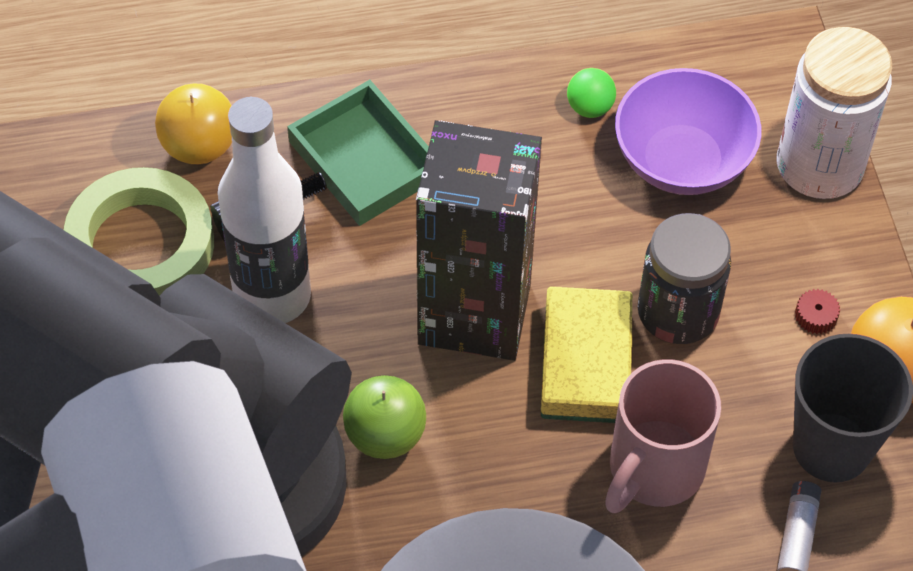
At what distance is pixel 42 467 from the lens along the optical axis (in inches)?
61.10

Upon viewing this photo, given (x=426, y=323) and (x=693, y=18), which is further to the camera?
(x=693, y=18)

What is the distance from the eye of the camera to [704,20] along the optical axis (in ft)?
9.026

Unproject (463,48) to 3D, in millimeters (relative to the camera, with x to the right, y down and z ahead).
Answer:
(9, -304, 2722)

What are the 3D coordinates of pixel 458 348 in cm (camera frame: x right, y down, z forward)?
(0.2, 4.8, 160.3)

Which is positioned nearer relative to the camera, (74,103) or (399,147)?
(399,147)

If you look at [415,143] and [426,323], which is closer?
[426,323]

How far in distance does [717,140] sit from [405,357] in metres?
0.319

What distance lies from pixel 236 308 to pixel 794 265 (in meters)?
0.480

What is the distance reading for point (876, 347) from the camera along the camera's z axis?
1.506 metres

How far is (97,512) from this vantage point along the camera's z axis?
887 mm

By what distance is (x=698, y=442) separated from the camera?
1.466m

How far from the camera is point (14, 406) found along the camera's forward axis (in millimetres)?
1160

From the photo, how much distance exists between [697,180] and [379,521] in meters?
0.387

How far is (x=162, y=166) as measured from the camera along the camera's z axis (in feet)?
5.556

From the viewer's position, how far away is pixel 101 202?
164.6 centimetres

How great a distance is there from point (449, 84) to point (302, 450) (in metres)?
0.432
